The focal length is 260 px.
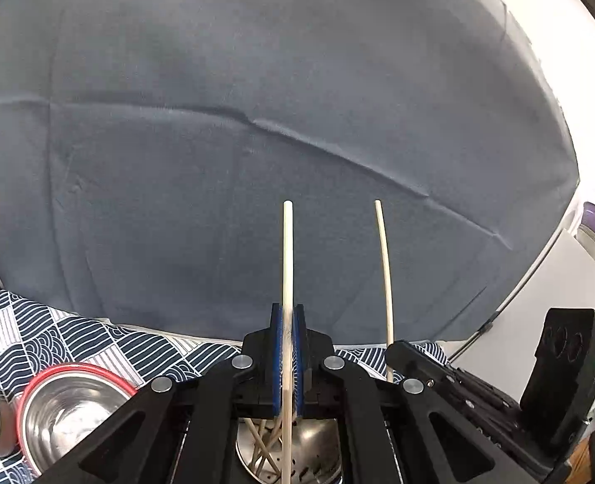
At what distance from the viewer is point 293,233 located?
265mm

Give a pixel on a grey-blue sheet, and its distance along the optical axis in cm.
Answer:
[244,123], 18.6 cm

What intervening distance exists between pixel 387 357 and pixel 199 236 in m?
0.201

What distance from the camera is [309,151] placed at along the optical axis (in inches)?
8.37

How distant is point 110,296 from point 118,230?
0.117 metres

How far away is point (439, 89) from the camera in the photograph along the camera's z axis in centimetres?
19.3

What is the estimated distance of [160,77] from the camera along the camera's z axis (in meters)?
0.145

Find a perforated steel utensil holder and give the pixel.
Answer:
(320, 469)

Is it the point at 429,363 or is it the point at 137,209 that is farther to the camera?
the point at 137,209

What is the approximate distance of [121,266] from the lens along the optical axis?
0.799 feet

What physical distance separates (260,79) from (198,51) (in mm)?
54

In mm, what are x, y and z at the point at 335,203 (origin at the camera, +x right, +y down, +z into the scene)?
(38, -38, 252)

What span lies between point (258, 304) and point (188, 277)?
0.100 metres

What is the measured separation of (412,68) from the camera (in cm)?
17.8

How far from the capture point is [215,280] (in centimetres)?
28.4

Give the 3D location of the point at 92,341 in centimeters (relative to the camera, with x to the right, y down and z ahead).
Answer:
(-29.2, 14.2, 25.8)

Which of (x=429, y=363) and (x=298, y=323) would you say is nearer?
(x=298, y=323)

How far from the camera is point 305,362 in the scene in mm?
79

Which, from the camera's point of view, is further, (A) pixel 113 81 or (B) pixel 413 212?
(B) pixel 413 212
